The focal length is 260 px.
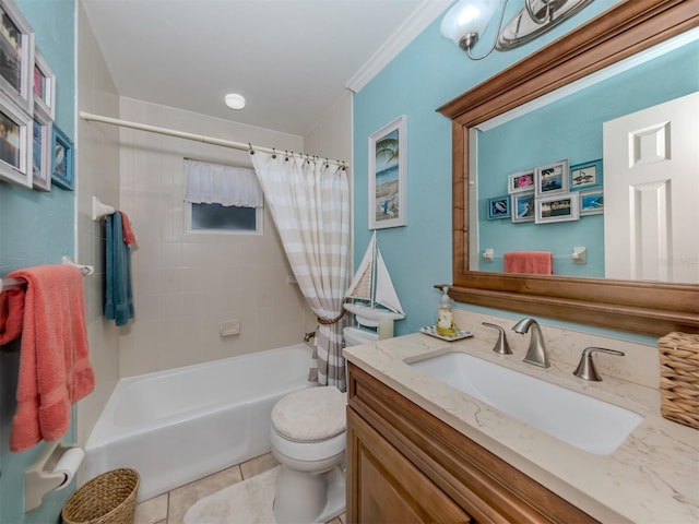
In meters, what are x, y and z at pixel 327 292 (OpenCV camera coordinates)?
(-0.15, 0.21, 1.81)

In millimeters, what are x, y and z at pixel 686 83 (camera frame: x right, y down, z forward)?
(810, -429, 628)

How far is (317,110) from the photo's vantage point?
6.93 feet

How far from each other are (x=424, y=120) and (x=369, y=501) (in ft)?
5.18

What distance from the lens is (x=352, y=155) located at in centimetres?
189

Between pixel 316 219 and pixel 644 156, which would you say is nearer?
pixel 644 156

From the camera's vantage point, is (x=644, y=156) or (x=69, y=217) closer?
(x=644, y=156)

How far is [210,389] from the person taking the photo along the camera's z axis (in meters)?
2.10

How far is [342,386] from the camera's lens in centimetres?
176

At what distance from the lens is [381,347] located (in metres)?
0.98

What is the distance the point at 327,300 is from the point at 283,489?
1007mm

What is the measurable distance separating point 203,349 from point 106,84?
6.31 feet

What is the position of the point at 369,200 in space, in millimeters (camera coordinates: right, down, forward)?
(131, -399, 1690)

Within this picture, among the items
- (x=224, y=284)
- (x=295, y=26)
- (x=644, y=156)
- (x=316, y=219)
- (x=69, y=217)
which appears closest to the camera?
(x=644, y=156)

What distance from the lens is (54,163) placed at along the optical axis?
94 cm

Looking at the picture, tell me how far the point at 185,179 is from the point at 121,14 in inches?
39.8

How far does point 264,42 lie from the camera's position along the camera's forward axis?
142cm

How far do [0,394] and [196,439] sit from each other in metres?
1.02

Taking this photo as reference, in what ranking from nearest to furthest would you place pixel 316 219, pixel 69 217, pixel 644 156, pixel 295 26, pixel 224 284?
pixel 644 156
pixel 69 217
pixel 295 26
pixel 316 219
pixel 224 284

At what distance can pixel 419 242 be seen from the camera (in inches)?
52.9

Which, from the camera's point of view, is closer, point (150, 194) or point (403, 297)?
point (403, 297)

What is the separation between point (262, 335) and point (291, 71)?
2.06 meters

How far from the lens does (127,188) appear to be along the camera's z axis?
1.92 meters
